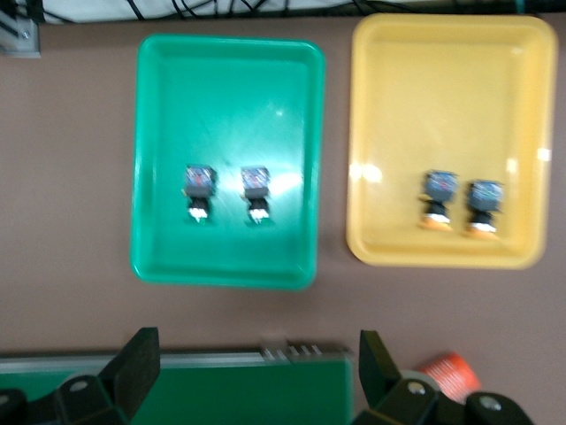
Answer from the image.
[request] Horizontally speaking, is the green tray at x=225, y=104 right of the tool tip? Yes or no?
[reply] no
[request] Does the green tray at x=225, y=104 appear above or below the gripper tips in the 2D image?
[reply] above
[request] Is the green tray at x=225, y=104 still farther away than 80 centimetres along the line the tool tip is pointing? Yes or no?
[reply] no
